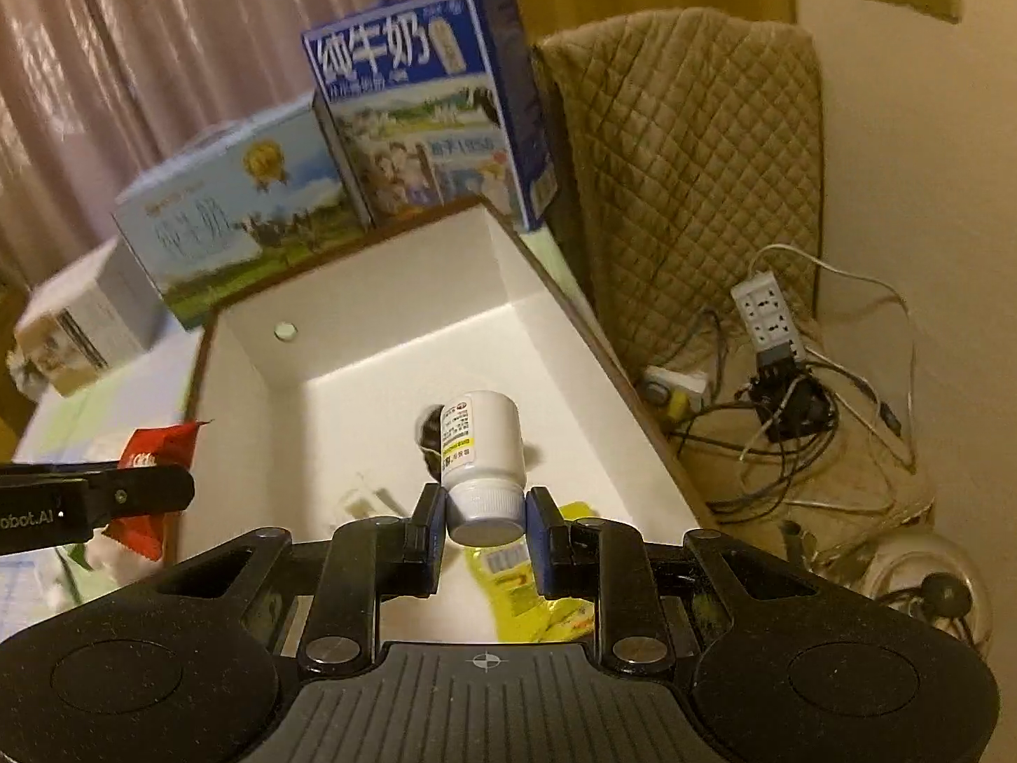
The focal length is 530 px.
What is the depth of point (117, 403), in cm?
54.7
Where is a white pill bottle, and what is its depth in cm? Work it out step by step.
Position in the image: (480, 434)
Edge pixels: (474, 391), (490, 545)
Size in pixels = √((490 - 474)² + (545 - 391)²) = 155 px
True size ≈ 4.4 cm
Distance from the camera = focal length × true size / size in pixels = 530 × 4.4 / 155 = 15.0 cm
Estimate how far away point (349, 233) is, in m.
0.587
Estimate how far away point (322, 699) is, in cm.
4.8
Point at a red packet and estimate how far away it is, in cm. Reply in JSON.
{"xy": [173, 443], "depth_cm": 19.3}
